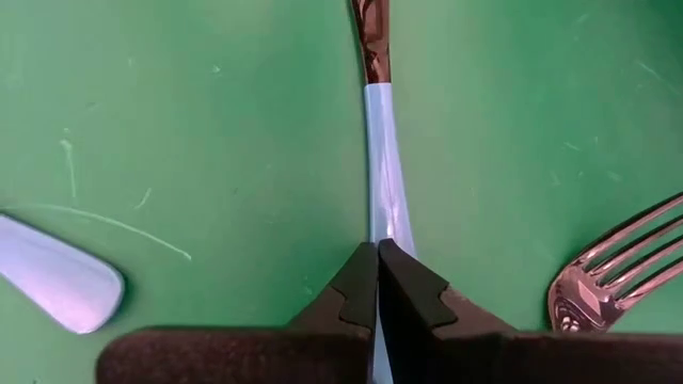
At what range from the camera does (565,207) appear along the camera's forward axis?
0.378 feet

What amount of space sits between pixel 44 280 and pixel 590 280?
0.167 meters

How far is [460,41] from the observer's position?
116mm

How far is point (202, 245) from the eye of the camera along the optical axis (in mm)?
100

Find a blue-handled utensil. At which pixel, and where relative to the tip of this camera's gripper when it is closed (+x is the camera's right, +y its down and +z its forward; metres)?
(384, 181), offset (0.003, -0.022, 0.000)

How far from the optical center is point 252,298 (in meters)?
0.101

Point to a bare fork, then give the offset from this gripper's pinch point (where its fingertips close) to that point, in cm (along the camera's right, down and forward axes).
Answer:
(597,297), offset (7.5, 1.6, 0.5)

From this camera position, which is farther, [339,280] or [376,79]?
[376,79]

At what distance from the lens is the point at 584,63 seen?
121 millimetres

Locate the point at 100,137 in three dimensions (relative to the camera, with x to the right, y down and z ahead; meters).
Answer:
(-0.070, -0.016, 0.099)

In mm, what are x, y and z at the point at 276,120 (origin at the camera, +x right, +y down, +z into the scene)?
(-20, -23, 106)

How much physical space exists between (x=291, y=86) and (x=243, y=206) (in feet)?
0.131

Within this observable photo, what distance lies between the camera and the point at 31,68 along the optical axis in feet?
0.321

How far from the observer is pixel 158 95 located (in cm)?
10.2

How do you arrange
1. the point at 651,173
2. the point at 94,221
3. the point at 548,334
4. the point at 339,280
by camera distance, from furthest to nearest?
the point at 651,173
the point at 94,221
the point at 339,280
the point at 548,334

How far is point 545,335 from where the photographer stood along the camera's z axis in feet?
0.113

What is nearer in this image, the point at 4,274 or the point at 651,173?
the point at 4,274

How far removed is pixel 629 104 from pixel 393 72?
0.087 metres
